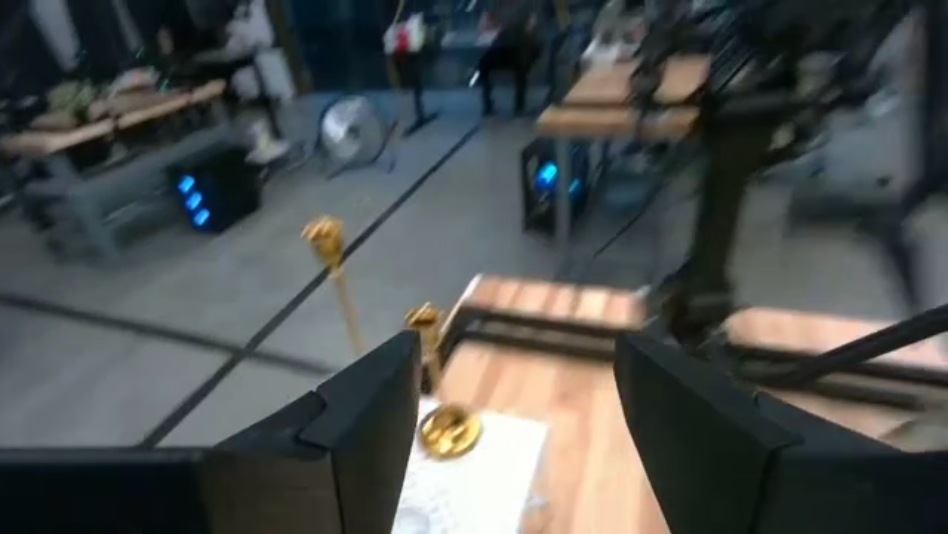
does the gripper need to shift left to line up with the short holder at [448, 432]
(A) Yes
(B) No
(A) Yes
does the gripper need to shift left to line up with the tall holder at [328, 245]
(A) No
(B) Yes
(B) Yes
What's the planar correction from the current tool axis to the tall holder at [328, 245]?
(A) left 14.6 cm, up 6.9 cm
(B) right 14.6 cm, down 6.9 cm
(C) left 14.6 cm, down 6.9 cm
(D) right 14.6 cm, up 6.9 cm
(C) left 14.6 cm, down 6.9 cm
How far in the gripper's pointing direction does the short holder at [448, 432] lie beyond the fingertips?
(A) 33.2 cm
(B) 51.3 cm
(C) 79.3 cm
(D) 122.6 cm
(A) 33.2 cm
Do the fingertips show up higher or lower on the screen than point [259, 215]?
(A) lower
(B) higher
(A) lower
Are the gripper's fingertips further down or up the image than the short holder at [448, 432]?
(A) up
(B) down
(A) up
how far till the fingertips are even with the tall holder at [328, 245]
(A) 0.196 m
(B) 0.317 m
(B) 0.317 m
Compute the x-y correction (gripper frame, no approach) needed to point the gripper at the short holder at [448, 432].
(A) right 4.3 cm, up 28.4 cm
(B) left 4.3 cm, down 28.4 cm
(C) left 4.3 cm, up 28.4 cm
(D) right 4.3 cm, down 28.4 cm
(B) left 4.3 cm, down 28.4 cm
